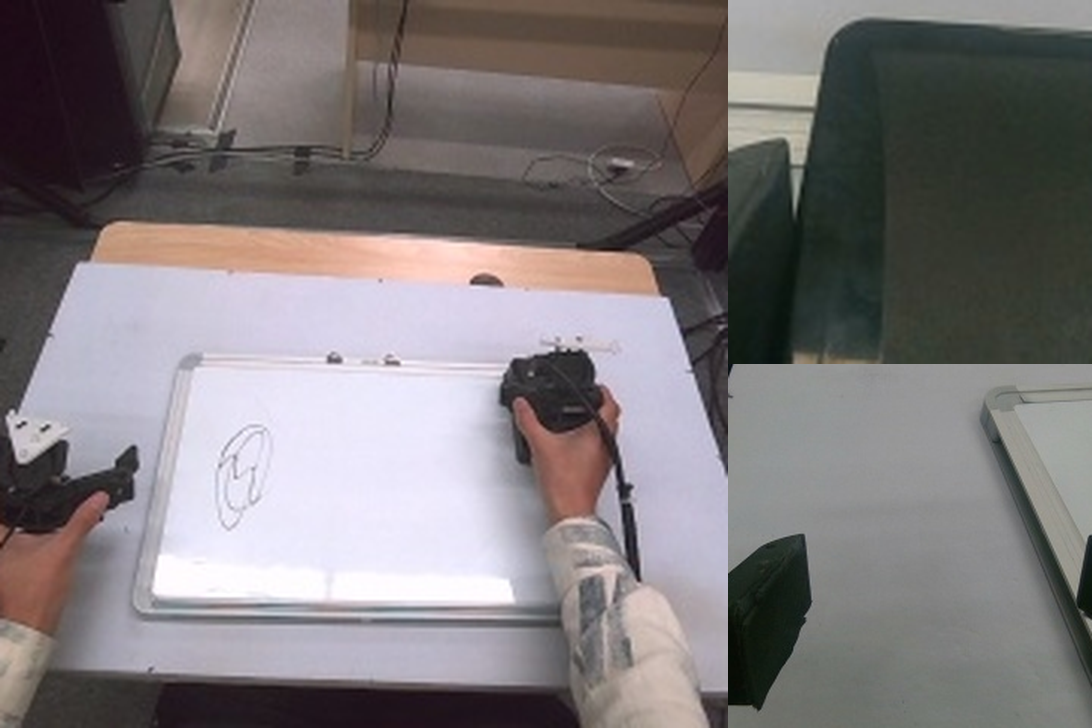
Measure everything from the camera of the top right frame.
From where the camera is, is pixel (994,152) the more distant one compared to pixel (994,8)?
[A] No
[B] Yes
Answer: [A] No
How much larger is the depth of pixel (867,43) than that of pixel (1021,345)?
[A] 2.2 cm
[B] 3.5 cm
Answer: [A] 2.2 cm
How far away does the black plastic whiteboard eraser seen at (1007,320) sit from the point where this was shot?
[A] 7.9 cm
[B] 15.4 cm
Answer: [A] 7.9 cm
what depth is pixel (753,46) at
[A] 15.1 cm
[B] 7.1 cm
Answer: [A] 15.1 cm
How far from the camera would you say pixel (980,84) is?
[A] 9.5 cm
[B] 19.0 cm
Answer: [A] 9.5 cm
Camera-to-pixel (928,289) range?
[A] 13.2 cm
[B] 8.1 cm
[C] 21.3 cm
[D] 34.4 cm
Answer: [B] 8.1 cm
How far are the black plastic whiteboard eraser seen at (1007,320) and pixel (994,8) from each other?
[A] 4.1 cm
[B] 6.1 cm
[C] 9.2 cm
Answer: [C] 9.2 cm
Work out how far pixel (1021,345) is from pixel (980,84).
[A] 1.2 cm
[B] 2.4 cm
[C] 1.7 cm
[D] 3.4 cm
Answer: [D] 3.4 cm
